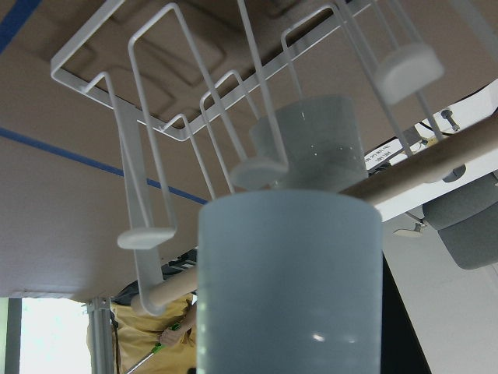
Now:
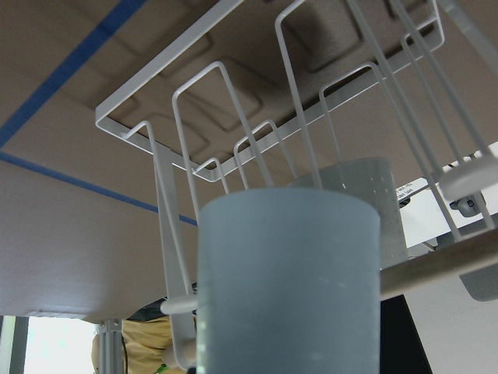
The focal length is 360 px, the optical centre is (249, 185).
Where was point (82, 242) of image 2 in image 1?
[57, 213]
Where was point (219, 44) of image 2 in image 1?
out of view
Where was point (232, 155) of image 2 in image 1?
[199, 112]
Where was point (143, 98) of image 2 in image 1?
[100, 49]
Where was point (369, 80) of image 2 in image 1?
[331, 24]
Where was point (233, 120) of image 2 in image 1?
[197, 73]
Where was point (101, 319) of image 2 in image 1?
[88, 298]
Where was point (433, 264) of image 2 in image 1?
[381, 179]
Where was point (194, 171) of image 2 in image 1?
[162, 129]
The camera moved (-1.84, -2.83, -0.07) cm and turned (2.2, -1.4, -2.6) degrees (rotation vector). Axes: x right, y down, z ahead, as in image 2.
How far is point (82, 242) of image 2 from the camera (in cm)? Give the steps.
Same point in image 1: (57, 213)
Lens distortion: small
Without the rotation = (57, 213) rotated by (-2.2, 1.4, 2.6) degrees = (66, 218)
Disparity in y = 218 - 242 = -24 px
Pixels from centre = 218 - 185 = 33 px
Depth = (focal length × move down - pixels from centre × move ahead) / disparity = (360 × (-2.83) - 33 × (-0.07)) / (-24) = (-1018.8 - (-2.31)) / (-24) = -1016.49 / (-24) = 42.4 cm
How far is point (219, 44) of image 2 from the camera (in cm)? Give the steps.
Same point in image 1: out of view, so can't triangulate
Estimated depth ≈ 23.8 cm
